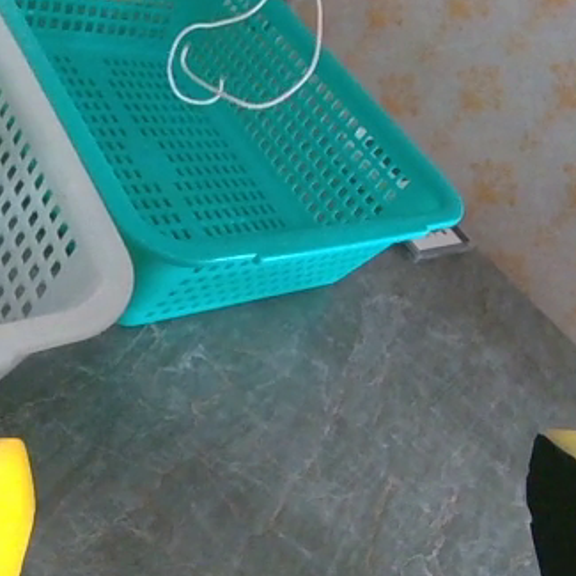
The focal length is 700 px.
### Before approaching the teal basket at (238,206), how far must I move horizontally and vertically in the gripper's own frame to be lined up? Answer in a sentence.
Go 3.0 centimetres left and 15.4 centimetres down.

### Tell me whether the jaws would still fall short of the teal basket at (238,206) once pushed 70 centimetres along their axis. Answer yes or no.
No.

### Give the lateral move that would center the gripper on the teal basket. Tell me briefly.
Roughly 3.0 centimetres left.

